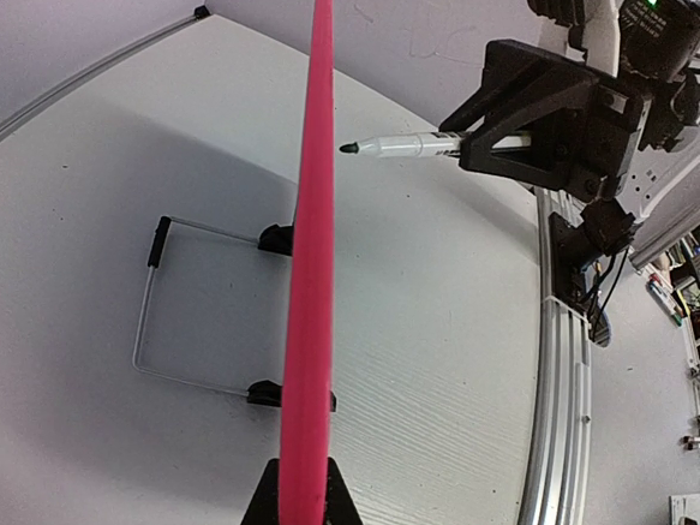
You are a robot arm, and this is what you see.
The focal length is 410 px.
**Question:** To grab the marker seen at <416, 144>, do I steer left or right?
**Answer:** Right

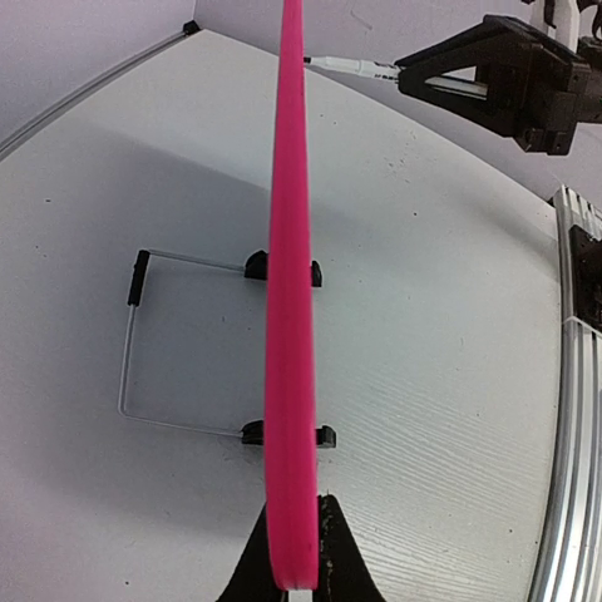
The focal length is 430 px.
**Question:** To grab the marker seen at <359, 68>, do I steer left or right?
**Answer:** Right

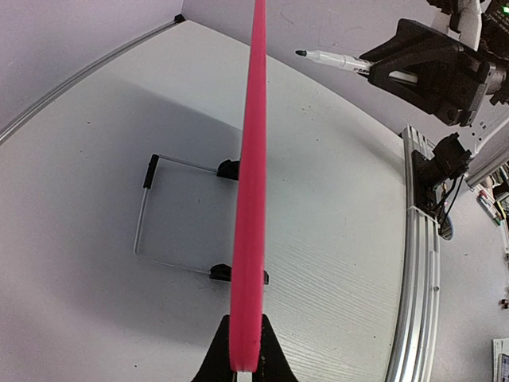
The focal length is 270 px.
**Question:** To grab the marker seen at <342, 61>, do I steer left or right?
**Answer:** Right

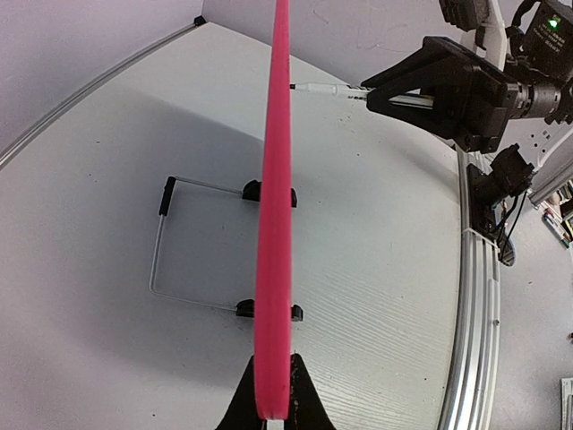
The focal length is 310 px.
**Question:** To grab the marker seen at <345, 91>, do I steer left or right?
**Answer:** Right

